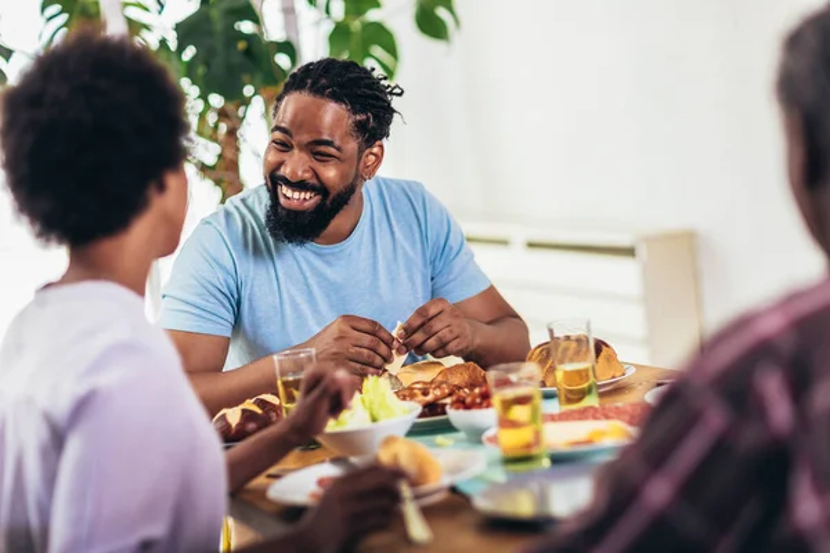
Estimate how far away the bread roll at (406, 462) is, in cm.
143.3
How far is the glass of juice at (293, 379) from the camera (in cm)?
174.5
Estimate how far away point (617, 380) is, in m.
1.972
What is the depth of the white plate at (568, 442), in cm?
152.4
